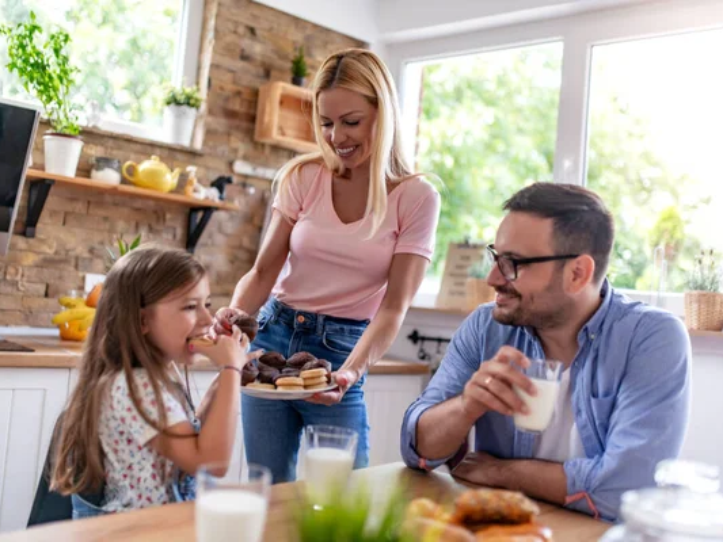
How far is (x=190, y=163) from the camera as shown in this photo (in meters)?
3.67

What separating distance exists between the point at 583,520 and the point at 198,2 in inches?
119

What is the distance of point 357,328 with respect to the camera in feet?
7.28

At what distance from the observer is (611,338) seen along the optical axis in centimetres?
167

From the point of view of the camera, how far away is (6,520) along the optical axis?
8.46ft

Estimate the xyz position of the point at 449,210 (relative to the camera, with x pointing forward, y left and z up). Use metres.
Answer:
(4.00, -0.43, 0.30)

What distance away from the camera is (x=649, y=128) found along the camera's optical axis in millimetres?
3341

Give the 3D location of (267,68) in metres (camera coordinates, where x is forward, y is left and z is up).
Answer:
(3.89, 0.45, 0.97)

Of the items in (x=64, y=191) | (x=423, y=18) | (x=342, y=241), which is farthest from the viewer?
(x=423, y=18)

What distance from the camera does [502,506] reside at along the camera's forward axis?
1127 mm

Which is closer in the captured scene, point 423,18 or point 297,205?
point 297,205

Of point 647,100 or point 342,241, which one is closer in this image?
point 342,241

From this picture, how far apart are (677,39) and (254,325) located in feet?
7.50

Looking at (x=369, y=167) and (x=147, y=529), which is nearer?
(x=147, y=529)

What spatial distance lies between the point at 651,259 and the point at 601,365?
5.87 feet

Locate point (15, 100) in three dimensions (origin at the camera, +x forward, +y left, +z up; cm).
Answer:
(322, 137, 67)

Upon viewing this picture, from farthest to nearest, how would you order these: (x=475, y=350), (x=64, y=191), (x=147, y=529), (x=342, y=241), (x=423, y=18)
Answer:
(x=423, y=18)
(x=64, y=191)
(x=342, y=241)
(x=475, y=350)
(x=147, y=529)

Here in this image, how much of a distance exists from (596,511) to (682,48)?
96.1 inches

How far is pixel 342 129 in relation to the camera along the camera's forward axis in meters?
2.15

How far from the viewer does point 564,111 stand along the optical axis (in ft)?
11.7

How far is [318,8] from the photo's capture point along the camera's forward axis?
13.1ft

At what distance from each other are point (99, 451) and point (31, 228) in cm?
198

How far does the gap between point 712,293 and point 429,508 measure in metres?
2.20
